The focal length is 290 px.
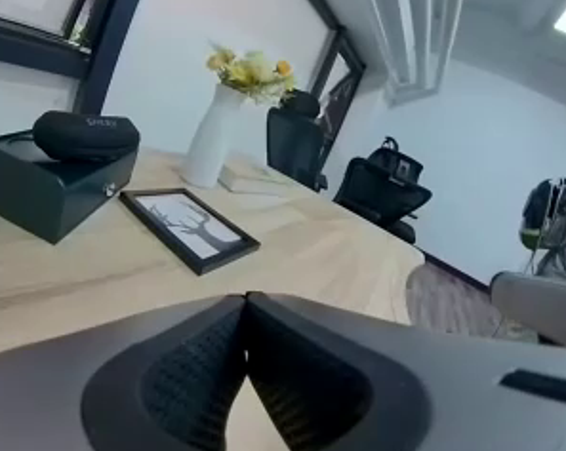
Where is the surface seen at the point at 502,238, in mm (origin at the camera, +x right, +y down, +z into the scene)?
(2598, 261, 3106)

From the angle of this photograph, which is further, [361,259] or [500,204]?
[500,204]

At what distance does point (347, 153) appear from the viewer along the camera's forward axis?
10.016ft

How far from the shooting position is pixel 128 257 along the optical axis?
0.321 m

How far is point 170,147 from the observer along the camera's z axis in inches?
47.83

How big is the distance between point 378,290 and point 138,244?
43.0cm

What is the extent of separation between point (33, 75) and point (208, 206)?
69.7cm

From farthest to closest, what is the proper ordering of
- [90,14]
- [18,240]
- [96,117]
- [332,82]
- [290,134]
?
[332,82] > [290,134] > [90,14] > [96,117] > [18,240]

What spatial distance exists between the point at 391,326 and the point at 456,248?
12.574 ft

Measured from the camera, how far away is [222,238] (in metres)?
0.451

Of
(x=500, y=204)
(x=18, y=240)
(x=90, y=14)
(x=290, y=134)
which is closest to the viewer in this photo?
(x=18, y=240)

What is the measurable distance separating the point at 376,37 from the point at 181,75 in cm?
166.5

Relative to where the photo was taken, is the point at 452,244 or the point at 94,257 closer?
the point at 94,257

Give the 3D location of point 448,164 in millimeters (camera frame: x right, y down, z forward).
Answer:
(2016, -660, 3229)

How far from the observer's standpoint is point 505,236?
3087mm

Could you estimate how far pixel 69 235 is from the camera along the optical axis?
29.7 centimetres

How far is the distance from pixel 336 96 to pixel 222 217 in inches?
102.88

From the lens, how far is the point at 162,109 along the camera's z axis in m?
1.060

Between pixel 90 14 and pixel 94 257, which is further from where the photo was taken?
pixel 90 14

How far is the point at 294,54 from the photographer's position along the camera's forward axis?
1.652 m

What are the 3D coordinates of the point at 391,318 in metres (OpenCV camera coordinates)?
(0.179, 0.158, 0.475)

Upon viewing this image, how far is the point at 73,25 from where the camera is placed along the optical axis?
2.137 feet

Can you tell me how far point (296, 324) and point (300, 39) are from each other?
196.6cm
